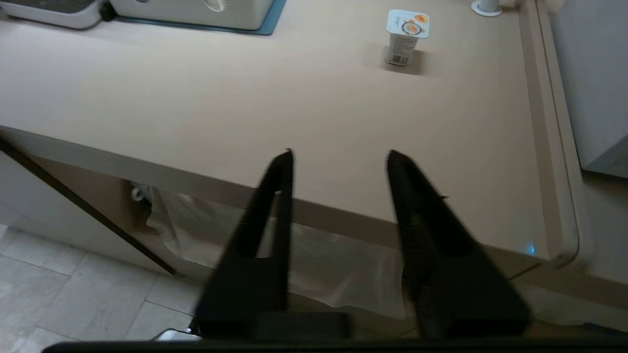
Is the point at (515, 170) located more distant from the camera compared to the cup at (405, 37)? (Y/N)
N

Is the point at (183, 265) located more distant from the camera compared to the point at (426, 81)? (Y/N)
Y

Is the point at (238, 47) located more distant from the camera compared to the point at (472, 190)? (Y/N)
Y

